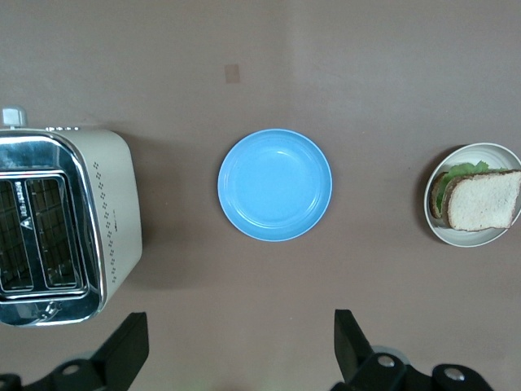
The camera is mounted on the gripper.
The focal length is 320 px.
Tell me the sideways offset of the toaster relative to the end effector.
=> Left: 9.0 inches
How far apart are the jaw tips and the blue plate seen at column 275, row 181?
=> 16.1 inches
if the hand moves 20 inches straight ahead, does it still fall short of the toaster
Write 1 for yes and 0 for no.
=> 0
